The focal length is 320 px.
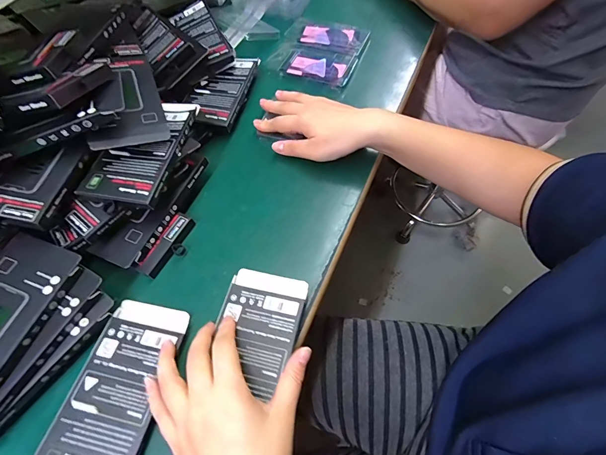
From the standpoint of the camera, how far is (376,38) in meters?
0.54

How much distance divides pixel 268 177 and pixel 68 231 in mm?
217

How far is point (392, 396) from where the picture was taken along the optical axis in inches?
16.08

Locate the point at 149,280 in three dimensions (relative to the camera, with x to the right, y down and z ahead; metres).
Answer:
(-0.160, 0.056, 0.339)

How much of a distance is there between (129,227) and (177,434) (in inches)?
8.11

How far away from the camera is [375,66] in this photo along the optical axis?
497mm

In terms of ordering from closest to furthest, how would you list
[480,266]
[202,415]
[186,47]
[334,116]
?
1. [202,415]
2. [334,116]
3. [186,47]
4. [480,266]

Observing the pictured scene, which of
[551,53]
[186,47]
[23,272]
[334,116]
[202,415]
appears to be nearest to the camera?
[202,415]

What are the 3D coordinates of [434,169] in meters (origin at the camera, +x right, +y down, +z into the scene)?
(0.148, -0.065, 0.366)

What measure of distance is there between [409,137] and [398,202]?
0.72 m

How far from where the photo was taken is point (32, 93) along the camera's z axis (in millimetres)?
294

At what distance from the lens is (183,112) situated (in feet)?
1.22

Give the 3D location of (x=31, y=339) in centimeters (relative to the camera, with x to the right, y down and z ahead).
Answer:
(-22.9, 9.4, 27.3)

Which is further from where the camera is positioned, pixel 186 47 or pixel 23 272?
pixel 186 47

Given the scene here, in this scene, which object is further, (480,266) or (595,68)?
(480,266)

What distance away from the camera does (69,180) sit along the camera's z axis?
1.025ft

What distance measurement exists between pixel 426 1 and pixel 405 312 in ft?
2.60

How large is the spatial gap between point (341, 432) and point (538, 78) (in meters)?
0.62

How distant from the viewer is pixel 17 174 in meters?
0.30

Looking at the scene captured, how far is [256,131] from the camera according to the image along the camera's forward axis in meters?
0.43

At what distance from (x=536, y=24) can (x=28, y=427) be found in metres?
0.78

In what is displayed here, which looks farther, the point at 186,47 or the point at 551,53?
the point at 551,53

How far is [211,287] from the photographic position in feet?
1.09
